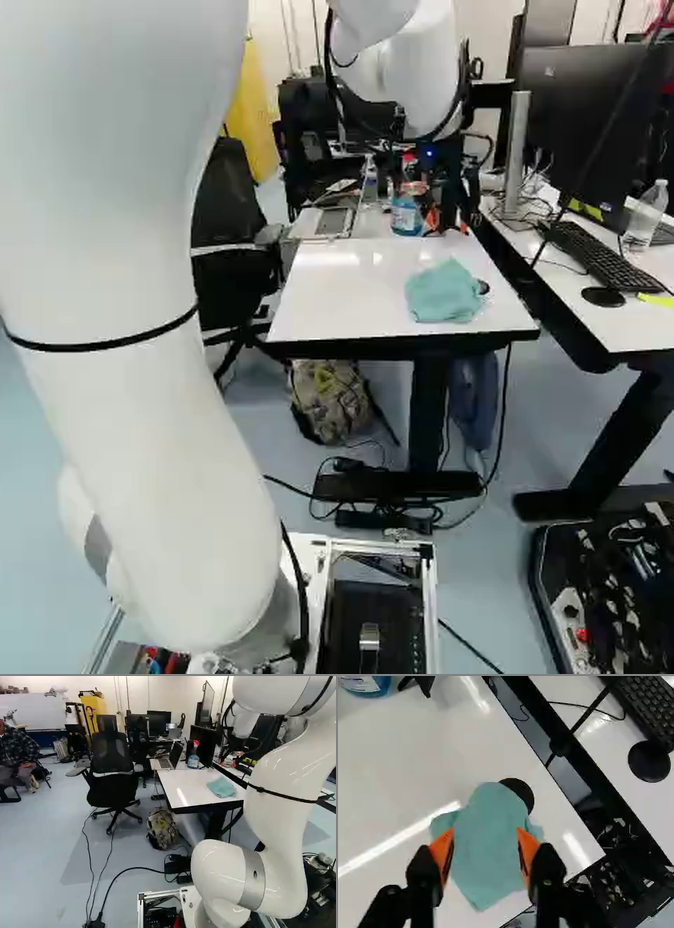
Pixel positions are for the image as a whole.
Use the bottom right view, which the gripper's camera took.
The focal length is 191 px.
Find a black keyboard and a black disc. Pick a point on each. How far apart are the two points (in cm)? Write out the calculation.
Black keyboard: at (630, 679), depth: about 39.2 cm
Black disc: at (520, 791), depth: about 38.6 cm
Difference in the image plane: about 33.1 cm
Depth difference = 39.2 - 38.6 = 0.6 cm
Distance = sqrt(difference in the image plane^2 + depth difference^2) = sqrt(33.1^2 + 0.6^2) = 33.1 cm
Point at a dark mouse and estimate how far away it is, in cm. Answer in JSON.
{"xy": [649, 761], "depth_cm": 39.3}
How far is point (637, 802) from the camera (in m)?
0.383
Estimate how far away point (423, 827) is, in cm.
37.7
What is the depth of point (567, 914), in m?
0.113
